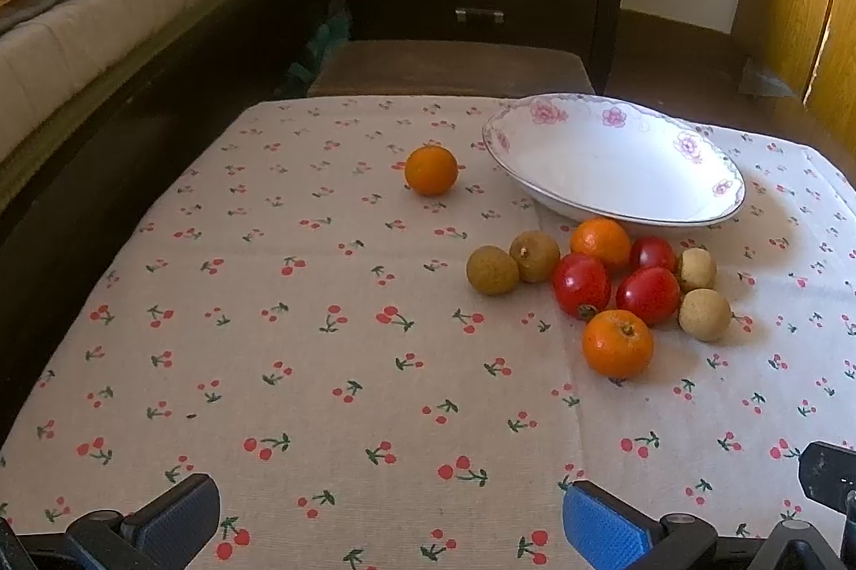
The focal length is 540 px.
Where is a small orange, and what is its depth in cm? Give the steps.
Position in the image: (430, 166)
Opposite edges: (404, 170), (457, 170)
Apparent size = 457 − 404 = 53 px
True size ≈ 3.3 cm
Depth = focal length × true size / apparent size = 540 × 3.3 / 53 = 33.6 cm
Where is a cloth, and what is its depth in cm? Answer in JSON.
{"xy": [287, 334], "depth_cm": 25.6}
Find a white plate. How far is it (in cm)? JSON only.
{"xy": [585, 153], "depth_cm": 36.2}
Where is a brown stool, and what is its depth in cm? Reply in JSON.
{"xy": [366, 66], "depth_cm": 48.9}
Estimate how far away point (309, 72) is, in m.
0.863
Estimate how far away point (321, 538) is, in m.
0.190
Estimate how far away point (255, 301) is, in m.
0.270
